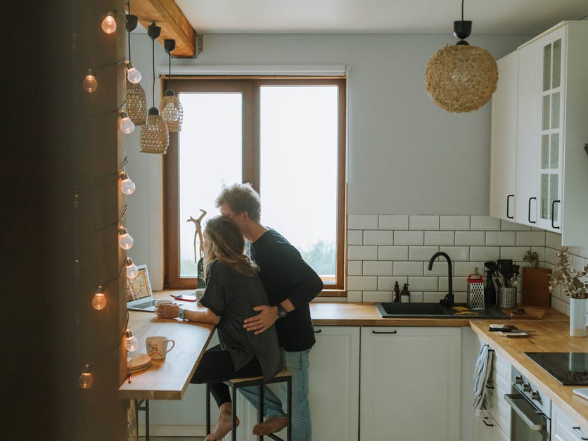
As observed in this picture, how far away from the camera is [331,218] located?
4231mm

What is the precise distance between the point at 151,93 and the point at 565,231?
2.69 m

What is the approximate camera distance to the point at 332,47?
4.03 meters

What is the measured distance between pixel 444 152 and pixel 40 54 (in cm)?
380

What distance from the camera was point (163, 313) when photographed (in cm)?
304

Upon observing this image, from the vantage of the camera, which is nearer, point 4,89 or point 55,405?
point 4,89

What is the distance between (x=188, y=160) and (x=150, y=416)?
174 cm

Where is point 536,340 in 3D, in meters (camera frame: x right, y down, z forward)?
(1.26, 0.63, 3.11)

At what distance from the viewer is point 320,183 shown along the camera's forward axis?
4.21m

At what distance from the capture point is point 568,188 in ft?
9.70

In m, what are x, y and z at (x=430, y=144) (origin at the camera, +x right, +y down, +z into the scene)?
(0.92, -0.52, 4.05)

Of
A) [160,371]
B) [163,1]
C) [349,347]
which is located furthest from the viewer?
[349,347]

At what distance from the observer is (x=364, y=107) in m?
4.04

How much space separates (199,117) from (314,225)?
1108 millimetres

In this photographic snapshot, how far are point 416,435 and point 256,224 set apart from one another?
5.54ft

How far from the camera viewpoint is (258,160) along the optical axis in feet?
13.7

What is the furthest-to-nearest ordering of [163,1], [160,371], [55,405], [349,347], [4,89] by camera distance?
1. [349,347]
2. [163,1]
3. [160,371]
4. [55,405]
5. [4,89]

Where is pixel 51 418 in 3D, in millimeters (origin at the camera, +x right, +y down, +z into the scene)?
(-207, 170, 505)

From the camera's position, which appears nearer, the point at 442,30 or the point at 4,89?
the point at 4,89

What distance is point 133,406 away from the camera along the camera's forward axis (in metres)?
2.27

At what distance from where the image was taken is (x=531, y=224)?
131 inches

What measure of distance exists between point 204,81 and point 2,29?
12.6ft

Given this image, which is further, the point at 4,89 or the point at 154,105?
the point at 154,105
